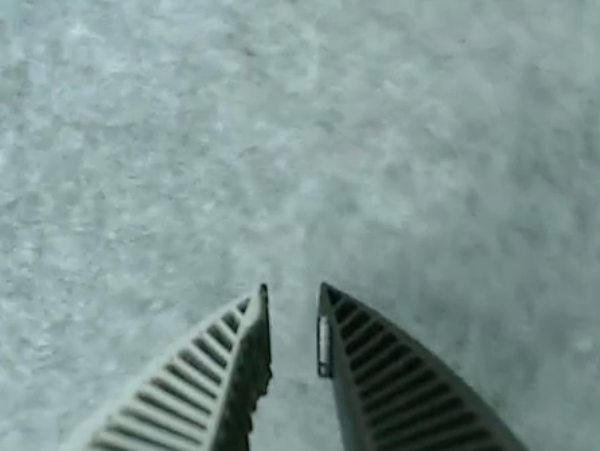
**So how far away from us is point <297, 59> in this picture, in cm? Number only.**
18.8

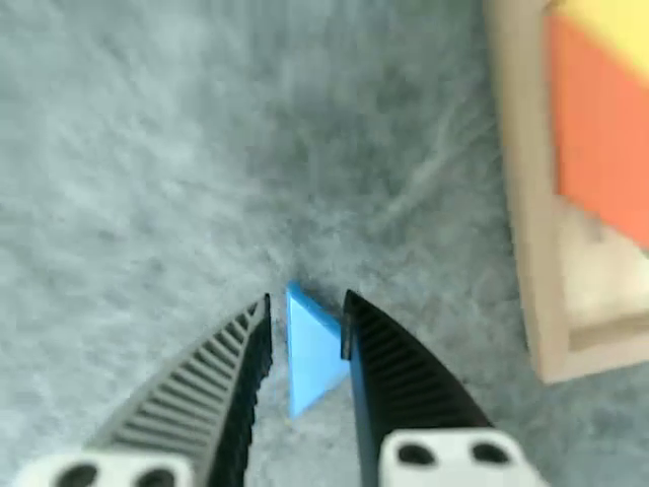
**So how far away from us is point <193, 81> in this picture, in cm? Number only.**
11.9

